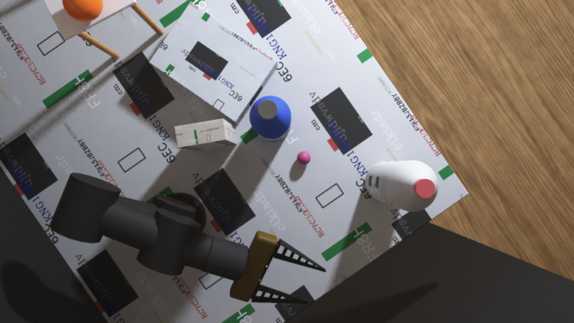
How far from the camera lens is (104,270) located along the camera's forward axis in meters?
1.069

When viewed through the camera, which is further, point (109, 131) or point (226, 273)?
point (109, 131)

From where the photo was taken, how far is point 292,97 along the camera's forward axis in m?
1.071

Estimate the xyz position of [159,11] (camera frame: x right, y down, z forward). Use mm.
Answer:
(-280, -328, 1072)

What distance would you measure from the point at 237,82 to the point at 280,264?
1.315 feet

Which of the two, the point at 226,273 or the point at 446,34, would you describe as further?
the point at 446,34

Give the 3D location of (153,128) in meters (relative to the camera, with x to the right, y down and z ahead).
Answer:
(-0.293, -0.072, 1.071)

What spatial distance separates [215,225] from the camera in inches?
42.09

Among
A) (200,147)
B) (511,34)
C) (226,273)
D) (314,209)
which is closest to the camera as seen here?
(226,273)

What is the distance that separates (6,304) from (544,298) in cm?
93.1

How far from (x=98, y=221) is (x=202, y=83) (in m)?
0.359

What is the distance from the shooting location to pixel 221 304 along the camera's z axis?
42.05 inches

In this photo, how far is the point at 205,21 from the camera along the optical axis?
101.2 cm

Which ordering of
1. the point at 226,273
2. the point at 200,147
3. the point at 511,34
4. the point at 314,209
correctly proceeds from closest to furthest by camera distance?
the point at 226,273 → the point at 200,147 → the point at 314,209 → the point at 511,34

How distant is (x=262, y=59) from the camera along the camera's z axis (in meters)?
1.011

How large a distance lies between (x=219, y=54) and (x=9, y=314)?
60.7cm

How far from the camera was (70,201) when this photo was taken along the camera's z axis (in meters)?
0.786

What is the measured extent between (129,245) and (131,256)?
247mm

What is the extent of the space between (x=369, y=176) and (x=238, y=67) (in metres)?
0.355

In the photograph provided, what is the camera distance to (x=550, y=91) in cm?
199.7

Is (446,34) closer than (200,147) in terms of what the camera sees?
No

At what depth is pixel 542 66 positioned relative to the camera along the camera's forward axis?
1.997 meters

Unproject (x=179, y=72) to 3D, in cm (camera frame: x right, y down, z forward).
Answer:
(-22.2, -18.4, 101.1)
